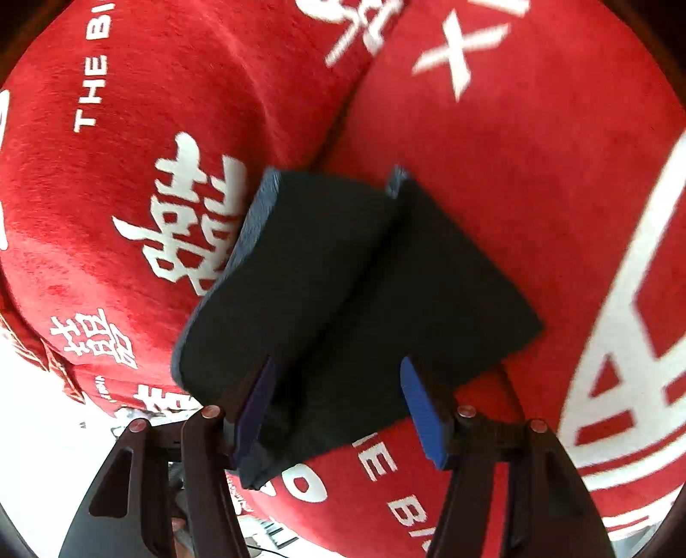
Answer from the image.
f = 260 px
How much further from the camera does the spot at pixel (x=242, y=501) appear to be than the spot at pixel (x=381, y=202)? Round it.
Answer: About 49 cm
Work out how far the spot at pixel (x=143, y=306) is from the spot at pixel (x=381, y=202). Round it.
Answer: About 34 cm
how far away is the spot at pixel (x=312, y=123) from the camera in this shot
Round it.
Answer: About 18 cm
Camera distance of the spot at pixel (x=204, y=221)? Round it.
Answer: About 23 cm
